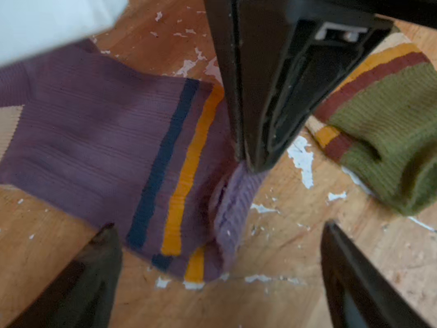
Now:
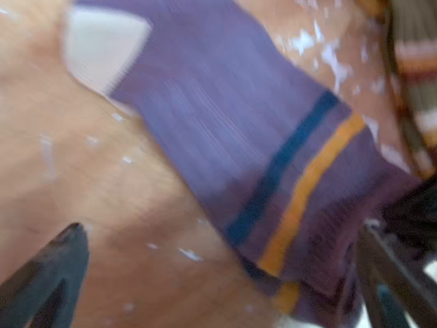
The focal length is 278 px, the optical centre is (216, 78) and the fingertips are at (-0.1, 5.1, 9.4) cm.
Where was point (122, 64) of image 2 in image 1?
[4, 149]
